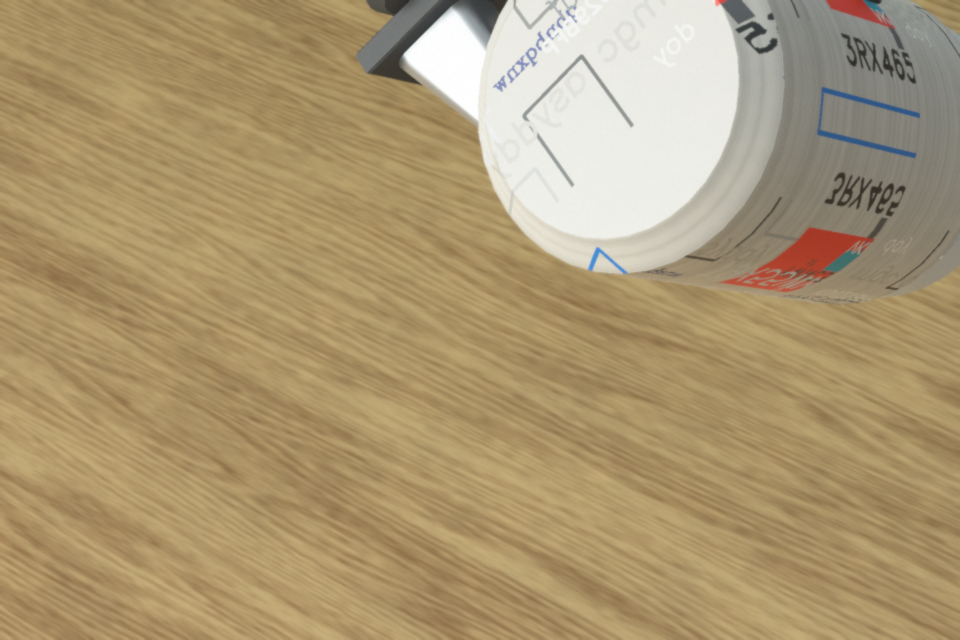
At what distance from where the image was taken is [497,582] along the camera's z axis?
166.6 cm

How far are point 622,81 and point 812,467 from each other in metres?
1.106

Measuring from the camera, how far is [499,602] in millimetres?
1657

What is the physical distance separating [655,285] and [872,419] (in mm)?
176

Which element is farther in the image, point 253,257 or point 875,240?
point 253,257

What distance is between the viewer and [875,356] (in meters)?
1.661

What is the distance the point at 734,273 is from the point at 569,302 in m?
1.202

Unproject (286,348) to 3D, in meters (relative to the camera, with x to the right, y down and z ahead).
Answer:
(-0.119, 0.018, 1.829)

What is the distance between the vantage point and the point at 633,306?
1.747 m

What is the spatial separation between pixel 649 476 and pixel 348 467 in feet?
0.632

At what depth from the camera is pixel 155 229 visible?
76.08 inches

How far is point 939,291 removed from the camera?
1.671 meters

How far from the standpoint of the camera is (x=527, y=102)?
55.7 centimetres

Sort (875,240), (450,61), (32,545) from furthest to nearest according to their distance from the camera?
(32,545), (450,61), (875,240)

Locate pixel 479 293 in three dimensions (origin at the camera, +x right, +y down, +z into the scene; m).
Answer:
(0.000, -0.016, 1.797)

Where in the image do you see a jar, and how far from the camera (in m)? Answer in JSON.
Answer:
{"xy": [730, 141], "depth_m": 0.533}

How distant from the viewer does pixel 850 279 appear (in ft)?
1.953

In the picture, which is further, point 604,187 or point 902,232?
point 902,232
